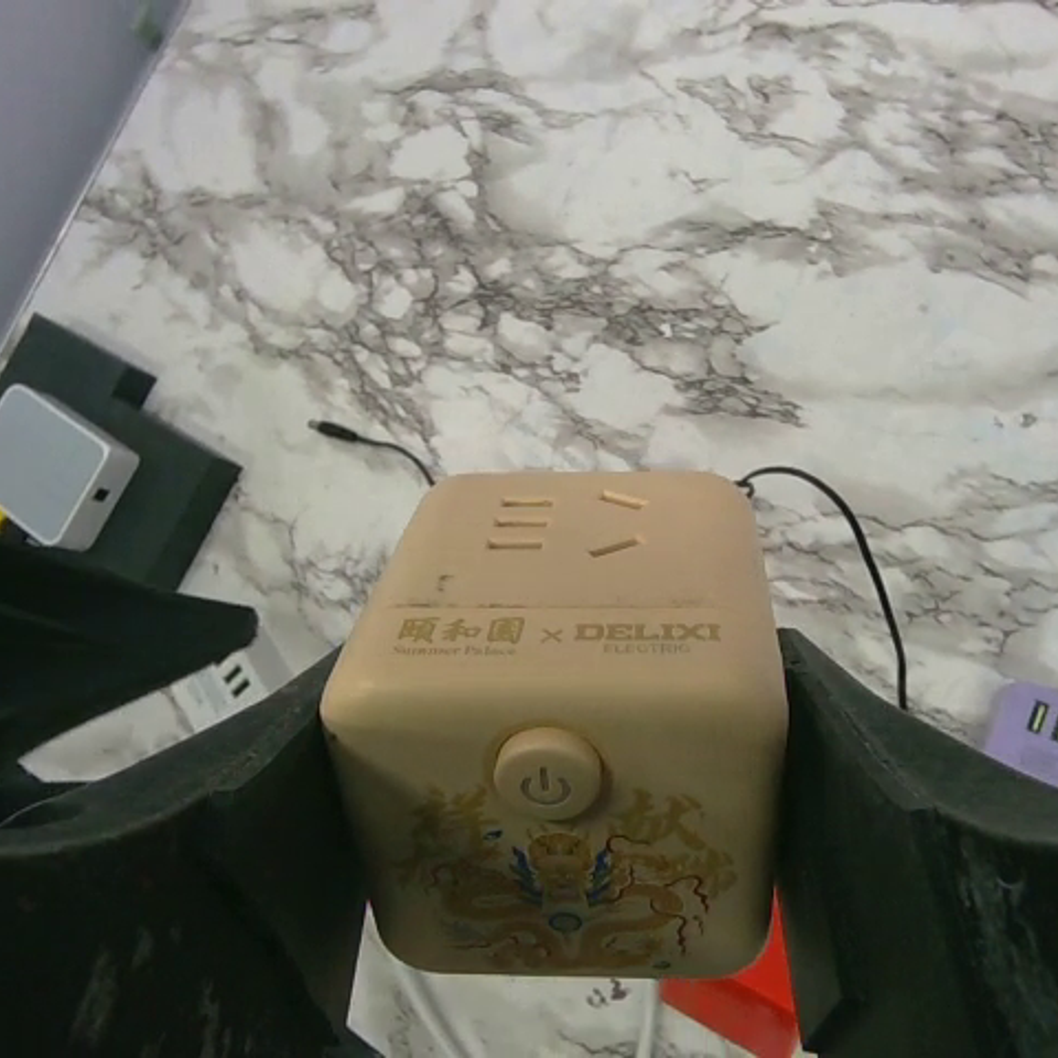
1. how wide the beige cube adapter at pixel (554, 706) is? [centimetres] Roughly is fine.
5
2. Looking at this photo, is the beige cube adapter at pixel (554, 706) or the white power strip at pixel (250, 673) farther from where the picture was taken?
white power strip
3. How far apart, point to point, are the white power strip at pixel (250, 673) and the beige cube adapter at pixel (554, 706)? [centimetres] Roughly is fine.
44
